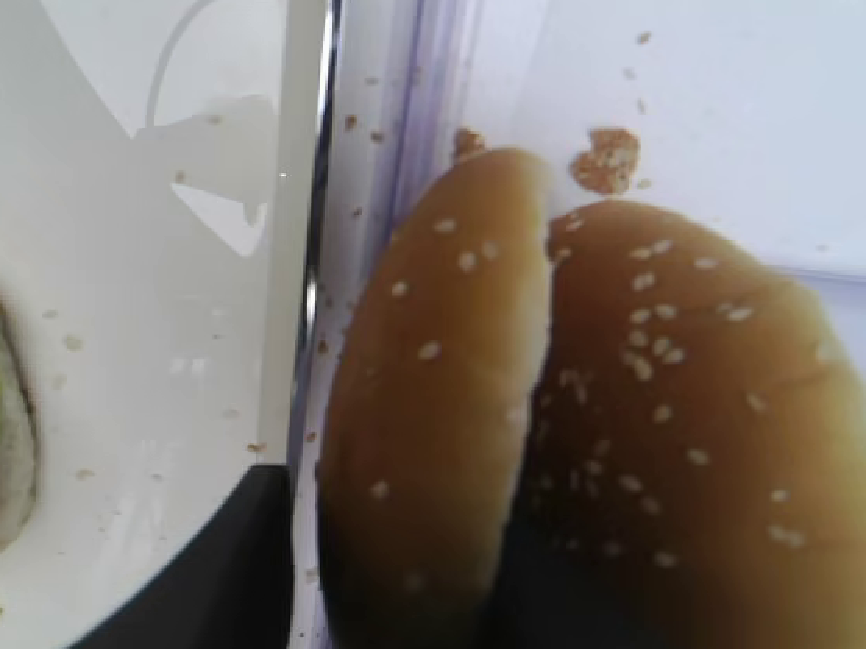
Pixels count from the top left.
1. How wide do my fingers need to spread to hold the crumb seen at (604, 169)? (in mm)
12 millimeters.
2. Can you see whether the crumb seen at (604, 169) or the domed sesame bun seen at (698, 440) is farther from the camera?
The crumb.
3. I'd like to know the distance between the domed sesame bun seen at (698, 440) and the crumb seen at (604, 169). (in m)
0.084 meters.
